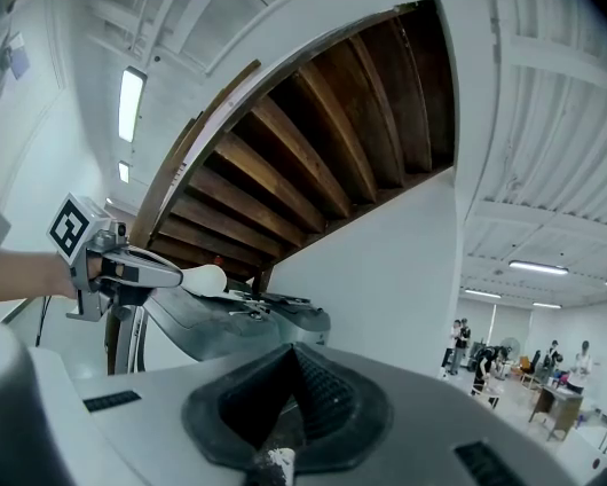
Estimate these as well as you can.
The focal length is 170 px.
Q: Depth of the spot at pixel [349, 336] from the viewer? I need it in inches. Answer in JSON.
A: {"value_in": 49.6}
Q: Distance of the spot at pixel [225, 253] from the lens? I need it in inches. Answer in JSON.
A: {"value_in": 62.7}
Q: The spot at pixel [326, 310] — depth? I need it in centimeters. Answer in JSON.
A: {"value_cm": 143.7}
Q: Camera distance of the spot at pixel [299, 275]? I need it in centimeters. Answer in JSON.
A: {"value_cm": 171.0}
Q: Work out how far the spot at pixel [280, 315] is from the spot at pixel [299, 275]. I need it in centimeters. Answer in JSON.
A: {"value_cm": 70.4}
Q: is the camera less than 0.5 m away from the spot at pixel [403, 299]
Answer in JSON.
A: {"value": false}
